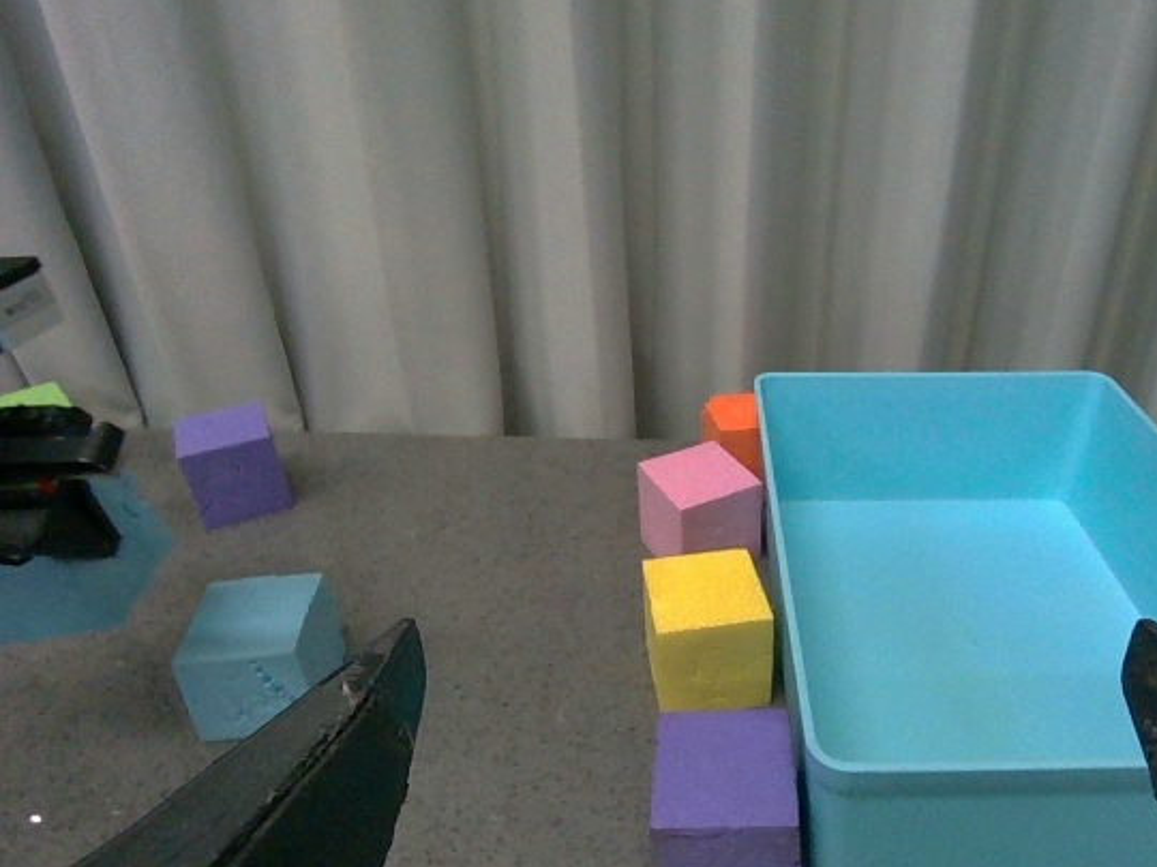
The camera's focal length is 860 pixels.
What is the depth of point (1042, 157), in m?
0.639
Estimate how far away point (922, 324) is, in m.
0.667
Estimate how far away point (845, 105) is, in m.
0.634
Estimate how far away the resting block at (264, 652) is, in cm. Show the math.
Physical size ≈ 8.6 cm
Edge pixels: (175, 673), (344, 634)
Size in pixels = √((344 − 175)² + (673 − 634)²) = 173 px
Depth = focal length × physical size / size in pixels = 860 × 8.6 / 173 = 42.8 cm
